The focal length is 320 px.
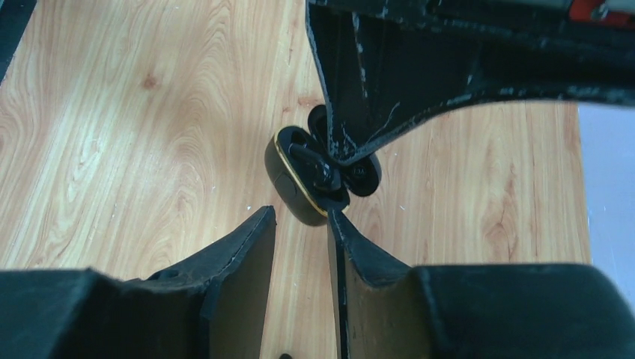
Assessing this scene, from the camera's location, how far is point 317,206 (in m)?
0.152

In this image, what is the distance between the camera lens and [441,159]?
1.323 ft

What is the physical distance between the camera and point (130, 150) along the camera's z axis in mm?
305

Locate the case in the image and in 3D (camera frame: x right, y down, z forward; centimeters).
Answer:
(288, 183), at (-1.3, 0.3, 15.9)

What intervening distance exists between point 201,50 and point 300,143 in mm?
249

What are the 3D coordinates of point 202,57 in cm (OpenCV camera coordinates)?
(-12.0, -13.0, 34.4)

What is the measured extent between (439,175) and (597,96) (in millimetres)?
346

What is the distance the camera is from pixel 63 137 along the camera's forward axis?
0.291 m

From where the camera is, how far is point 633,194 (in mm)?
410

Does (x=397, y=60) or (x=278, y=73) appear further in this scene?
(x=278, y=73)

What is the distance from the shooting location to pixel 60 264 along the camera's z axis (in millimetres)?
269

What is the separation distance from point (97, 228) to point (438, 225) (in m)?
0.354

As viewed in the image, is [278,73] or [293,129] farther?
[278,73]

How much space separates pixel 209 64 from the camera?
1.132 feet

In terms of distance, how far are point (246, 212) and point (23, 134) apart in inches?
8.19

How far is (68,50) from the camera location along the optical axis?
1.010 feet

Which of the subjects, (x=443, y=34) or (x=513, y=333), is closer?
(x=513, y=333)

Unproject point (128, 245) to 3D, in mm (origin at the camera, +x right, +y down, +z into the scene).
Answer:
(-167, 61, 287)
